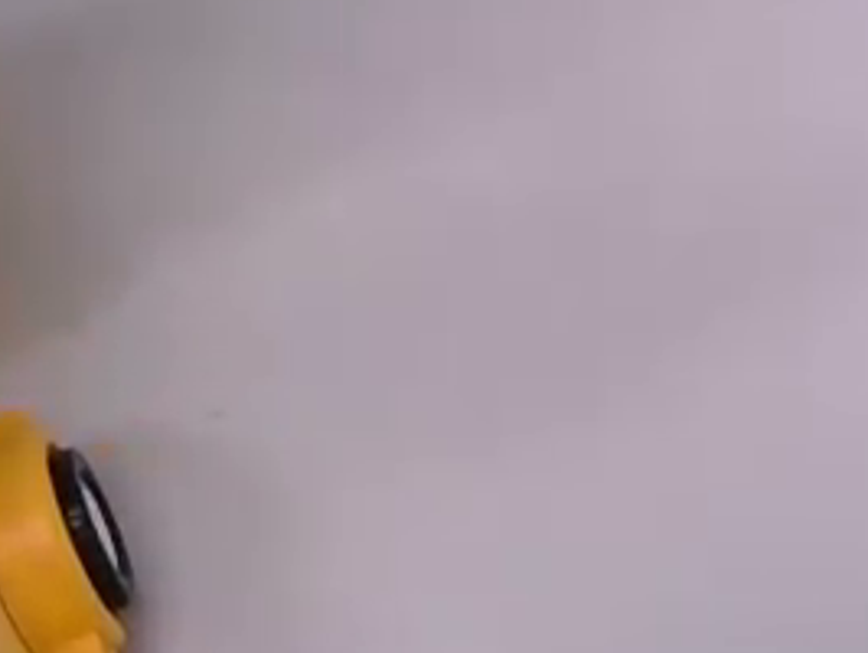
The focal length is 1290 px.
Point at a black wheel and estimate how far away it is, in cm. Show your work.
Pixel: (89, 517)
Edges: (61, 449), (125, 610)
Apparent span = √((125 - 61)² + (610 - 449)²) = 173 px
True span ≈ 2.7 cm
Distance = focal length × true span / apparent span = 1290 × 2.7 / 173 = 20.1 cm
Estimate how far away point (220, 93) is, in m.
0.265
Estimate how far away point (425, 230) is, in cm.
24.4
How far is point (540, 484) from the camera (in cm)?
21.5
